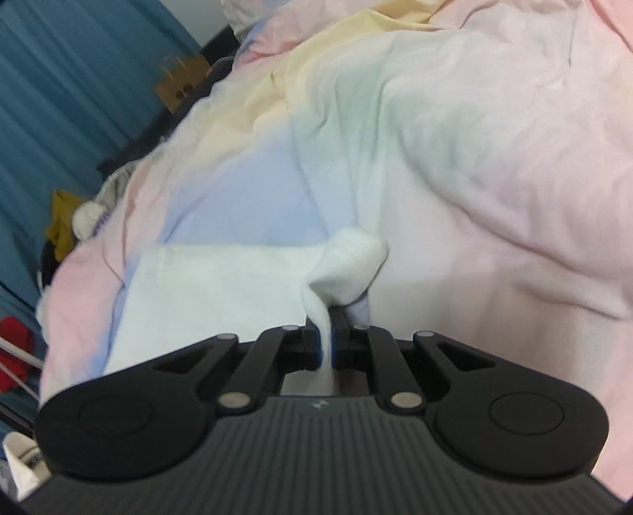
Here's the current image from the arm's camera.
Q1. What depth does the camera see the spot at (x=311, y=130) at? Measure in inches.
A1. 9.2 inches

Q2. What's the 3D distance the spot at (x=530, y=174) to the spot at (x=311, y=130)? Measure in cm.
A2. 17.9 centimetres

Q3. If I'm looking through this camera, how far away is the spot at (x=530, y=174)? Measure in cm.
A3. 10.0 centimetres

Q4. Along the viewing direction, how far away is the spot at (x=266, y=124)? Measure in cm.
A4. 28.0 centimetres

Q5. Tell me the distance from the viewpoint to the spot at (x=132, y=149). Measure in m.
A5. 1.075 metres

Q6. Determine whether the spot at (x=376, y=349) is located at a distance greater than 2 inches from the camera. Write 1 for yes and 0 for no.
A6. 1

